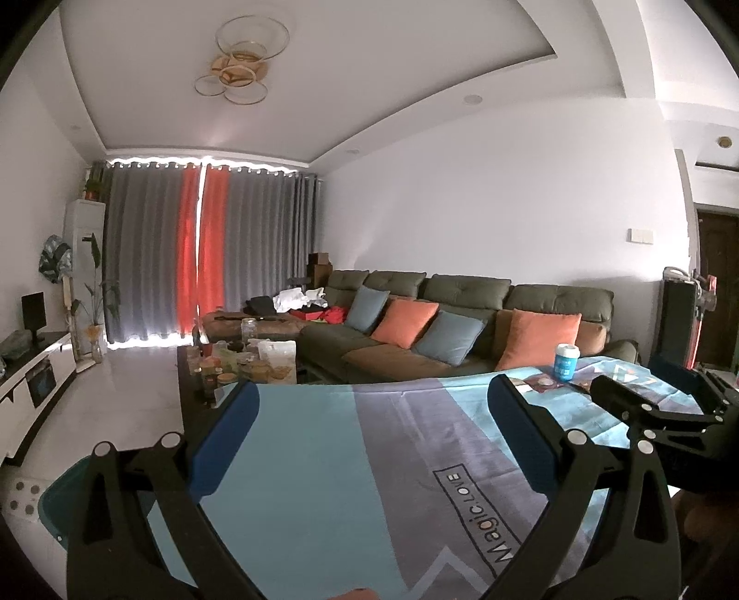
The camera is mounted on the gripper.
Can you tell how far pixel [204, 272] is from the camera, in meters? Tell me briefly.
Maybe 3.21 m.
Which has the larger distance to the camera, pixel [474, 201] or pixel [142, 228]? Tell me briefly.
The more distant is pixel [142, 228].
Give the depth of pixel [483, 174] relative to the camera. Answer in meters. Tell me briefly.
Roughly 2.06 m.
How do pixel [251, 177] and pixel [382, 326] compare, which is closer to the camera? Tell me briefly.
Closer: pixel [382, 326]
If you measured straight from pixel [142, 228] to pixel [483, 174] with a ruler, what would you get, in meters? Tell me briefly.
roughly 3.83 m
